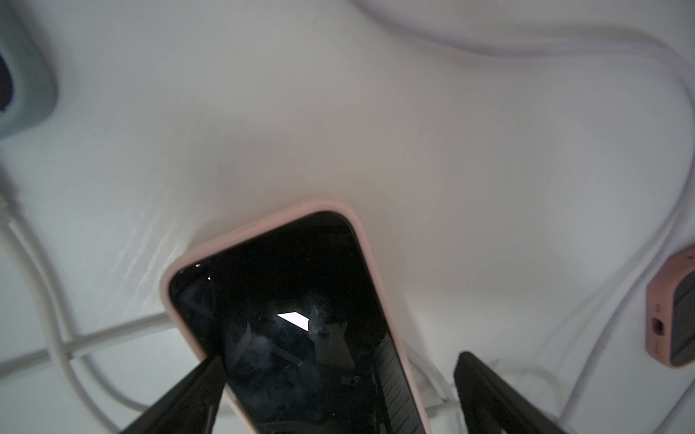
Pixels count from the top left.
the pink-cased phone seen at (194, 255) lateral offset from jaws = Left 5.7 centimeters.
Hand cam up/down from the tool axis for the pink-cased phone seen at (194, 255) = Up.
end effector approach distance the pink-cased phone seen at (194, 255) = 1.5 centimeters.
